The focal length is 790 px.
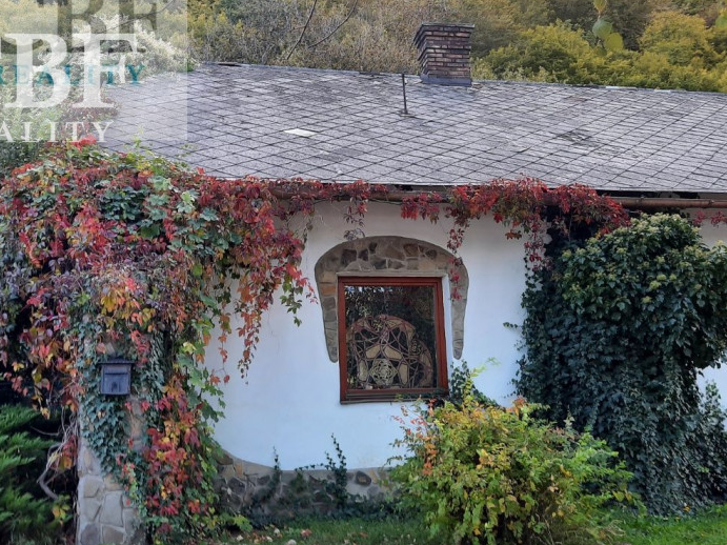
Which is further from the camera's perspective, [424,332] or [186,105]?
[186,105]

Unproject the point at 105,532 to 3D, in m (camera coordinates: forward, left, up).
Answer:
(5.21, 1.72, -1.74)

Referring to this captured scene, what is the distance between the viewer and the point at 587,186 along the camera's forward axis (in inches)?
284

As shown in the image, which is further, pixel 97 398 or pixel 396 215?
pixel 396 215

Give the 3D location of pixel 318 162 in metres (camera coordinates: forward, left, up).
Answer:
(7.50, 0.43, 1.05)

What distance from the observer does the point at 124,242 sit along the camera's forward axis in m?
5.62

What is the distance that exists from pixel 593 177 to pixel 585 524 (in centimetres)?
376

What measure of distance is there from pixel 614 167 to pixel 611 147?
88 centimetres

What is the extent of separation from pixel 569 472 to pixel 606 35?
2956 mm

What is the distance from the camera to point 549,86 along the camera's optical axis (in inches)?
466

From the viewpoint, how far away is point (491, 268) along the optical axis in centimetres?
756

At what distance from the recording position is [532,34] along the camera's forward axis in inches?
865

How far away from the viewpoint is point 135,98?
9.37 metres

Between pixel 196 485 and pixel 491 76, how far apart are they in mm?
17300

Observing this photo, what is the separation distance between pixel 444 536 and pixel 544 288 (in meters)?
2.95

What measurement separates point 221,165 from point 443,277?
7.68 ft

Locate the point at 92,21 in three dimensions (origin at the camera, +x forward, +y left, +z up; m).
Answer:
(16.52, 5.76, 5.32)

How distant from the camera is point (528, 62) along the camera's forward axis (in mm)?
21575

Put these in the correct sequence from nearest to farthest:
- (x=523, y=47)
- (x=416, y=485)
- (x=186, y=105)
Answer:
(x=416, y=485)
(x=186, y=105)
(x=523, y=47)

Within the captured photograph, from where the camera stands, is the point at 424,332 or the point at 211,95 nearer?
the point at 424,332

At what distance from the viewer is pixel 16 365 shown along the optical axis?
5622mm

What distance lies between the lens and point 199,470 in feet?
18.8

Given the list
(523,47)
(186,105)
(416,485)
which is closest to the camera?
(416,485)
